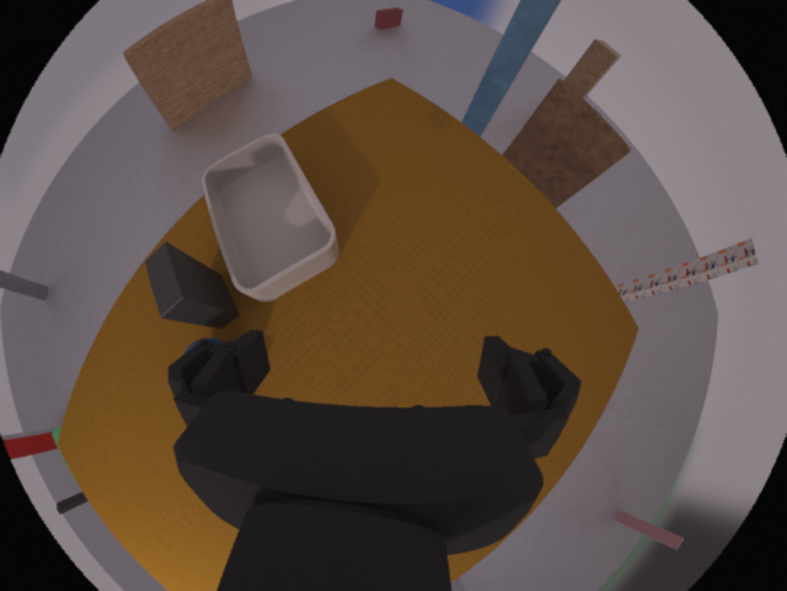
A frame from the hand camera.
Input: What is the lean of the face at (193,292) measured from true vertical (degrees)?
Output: 0
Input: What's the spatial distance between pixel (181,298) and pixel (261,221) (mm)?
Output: 158
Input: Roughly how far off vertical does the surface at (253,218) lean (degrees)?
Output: 90
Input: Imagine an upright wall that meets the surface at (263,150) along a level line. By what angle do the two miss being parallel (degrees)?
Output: 0
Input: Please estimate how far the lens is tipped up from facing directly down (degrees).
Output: 13
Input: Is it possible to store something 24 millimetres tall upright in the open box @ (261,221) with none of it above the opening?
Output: Yes
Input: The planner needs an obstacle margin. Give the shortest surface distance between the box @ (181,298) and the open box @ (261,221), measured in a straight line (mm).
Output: 25
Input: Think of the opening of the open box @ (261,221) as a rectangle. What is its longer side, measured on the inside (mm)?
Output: 180
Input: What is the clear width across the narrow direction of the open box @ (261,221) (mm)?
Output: 106
